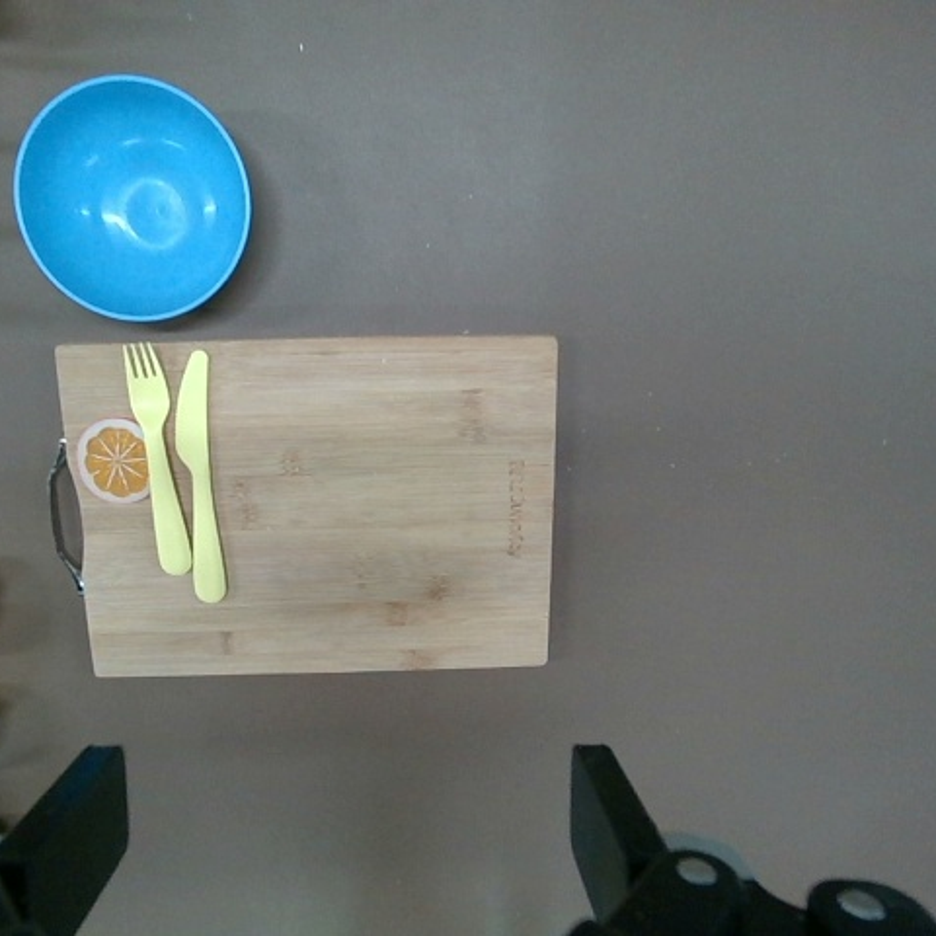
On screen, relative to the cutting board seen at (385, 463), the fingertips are lower.
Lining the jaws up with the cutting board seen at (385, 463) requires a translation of 0.1 cm to the right and 4.1 cm up.
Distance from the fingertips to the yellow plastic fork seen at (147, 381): 37.8 cm.
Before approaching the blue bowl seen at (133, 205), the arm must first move 15.5 cm to the left and 20.3 cm up.
